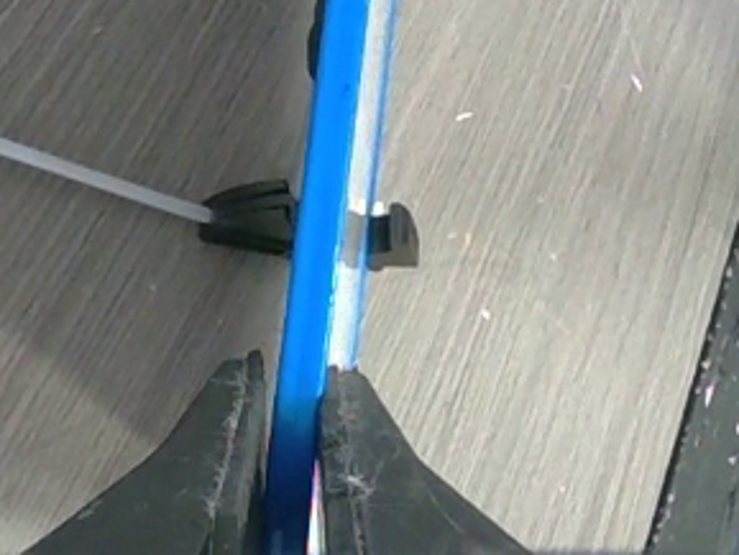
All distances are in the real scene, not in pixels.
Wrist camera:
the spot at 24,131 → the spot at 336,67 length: 18.7 centimeters.
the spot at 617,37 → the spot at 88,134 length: 28.4 centimeters.
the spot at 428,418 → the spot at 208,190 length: 11.7 centimeters.
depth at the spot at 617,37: 51.2 centimeters.
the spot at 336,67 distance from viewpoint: 14.3 centimeters.
